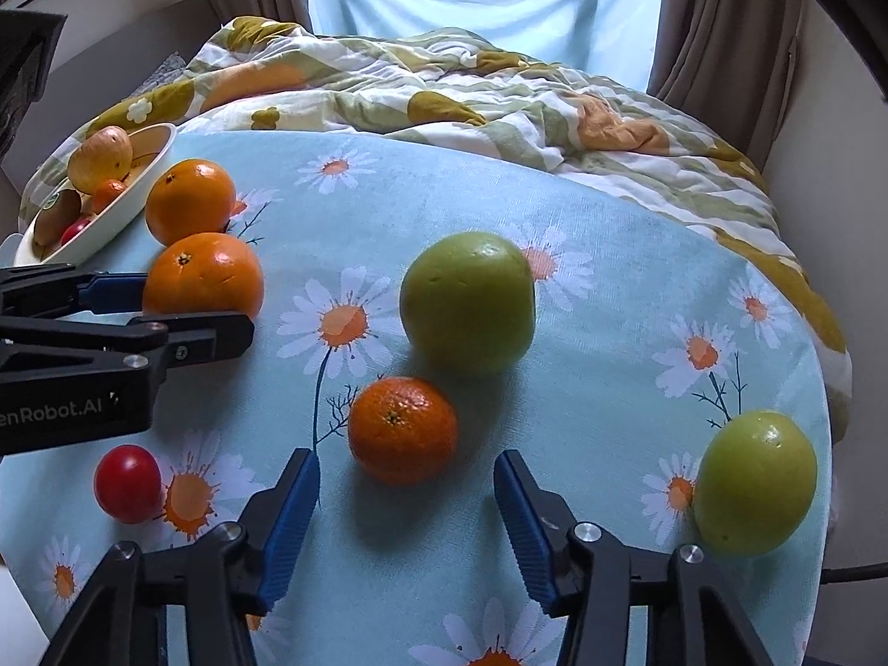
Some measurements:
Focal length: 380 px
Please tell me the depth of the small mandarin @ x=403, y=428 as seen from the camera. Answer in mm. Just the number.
110
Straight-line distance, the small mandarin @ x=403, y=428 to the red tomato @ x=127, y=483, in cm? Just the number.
11.0
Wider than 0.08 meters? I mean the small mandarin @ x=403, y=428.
No
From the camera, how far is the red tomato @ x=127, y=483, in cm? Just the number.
11.1
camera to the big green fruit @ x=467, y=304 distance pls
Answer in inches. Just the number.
4.4
